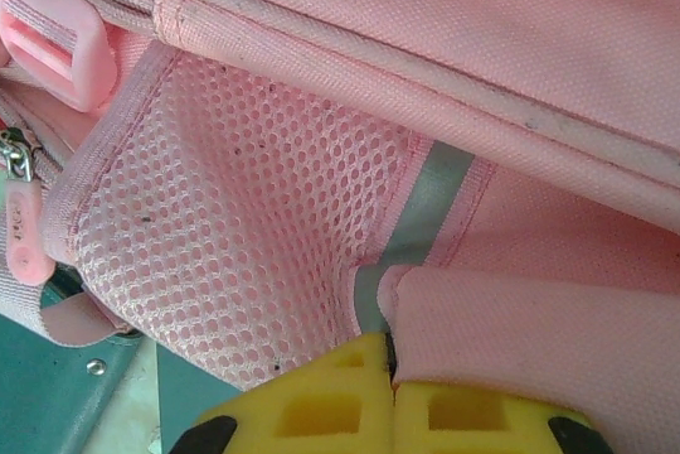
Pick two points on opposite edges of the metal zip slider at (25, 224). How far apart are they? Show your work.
True size ≈ 4.4 cm
Edges: (13, 128), (33, 286)
Size in the image = √((33 − 13)² + (286 − 128)²) = 159 px
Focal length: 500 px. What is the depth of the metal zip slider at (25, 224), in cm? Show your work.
Distance from the camera = focal length × true size ÷ size in the image = 500 × 4.4 ÷ 159 = 13.8 cm
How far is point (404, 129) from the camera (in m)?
0.102
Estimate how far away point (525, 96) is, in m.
0.077
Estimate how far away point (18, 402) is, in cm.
20.6
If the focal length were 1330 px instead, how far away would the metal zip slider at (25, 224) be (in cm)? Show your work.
Distance from the camera = focal length × true size ÷ size in the image = 1330 × 4.4 ÷ 159 = 36.8 cm
